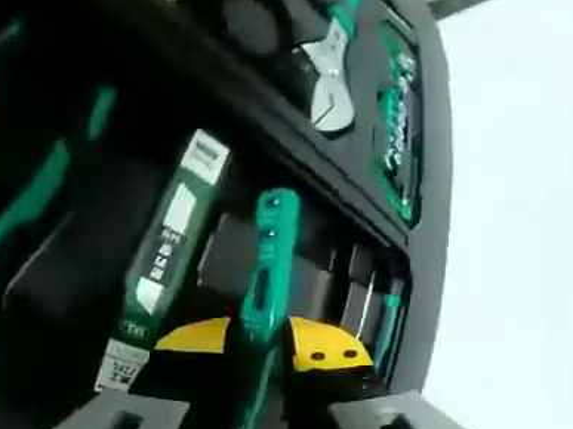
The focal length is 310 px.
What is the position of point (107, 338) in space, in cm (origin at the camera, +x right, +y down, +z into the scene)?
(-5.5, 4.1, 8.2)

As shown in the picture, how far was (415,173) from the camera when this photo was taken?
25.4 centimetres

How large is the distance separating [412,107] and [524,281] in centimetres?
28.1

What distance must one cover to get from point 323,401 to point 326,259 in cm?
9.9

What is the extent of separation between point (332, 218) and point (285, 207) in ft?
0.189

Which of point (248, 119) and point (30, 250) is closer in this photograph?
point (30, 250)

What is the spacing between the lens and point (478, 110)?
19.19 inches

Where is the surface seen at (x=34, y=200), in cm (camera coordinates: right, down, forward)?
(-7.2, -0.2, 6.9)

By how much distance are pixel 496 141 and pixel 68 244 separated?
1.875ft

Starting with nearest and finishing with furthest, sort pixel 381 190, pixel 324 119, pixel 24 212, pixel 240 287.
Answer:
pixel 24 212 → pixel 240 287 → pixel 324 119 → pixel 381 190

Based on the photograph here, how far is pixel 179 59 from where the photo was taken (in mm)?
104

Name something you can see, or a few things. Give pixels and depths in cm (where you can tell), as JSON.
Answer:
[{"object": "slim green test pen", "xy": [265, 265]}, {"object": "green socket strip", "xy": [399, 117], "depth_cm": 23.3}, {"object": "green-and-white tester", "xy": [168, 250], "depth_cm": 10.0}, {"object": "open black toolbox", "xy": [165, 65], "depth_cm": 10.1}, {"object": "adjustable wrench", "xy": [327, 95], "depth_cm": 16.7}]

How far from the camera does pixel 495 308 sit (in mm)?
334

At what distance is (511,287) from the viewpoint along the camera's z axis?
32.9cm

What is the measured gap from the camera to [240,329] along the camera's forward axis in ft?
0.356

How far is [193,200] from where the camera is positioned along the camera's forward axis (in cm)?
10.9

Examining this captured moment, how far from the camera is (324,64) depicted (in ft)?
0.553

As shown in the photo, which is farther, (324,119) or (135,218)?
(324,119)
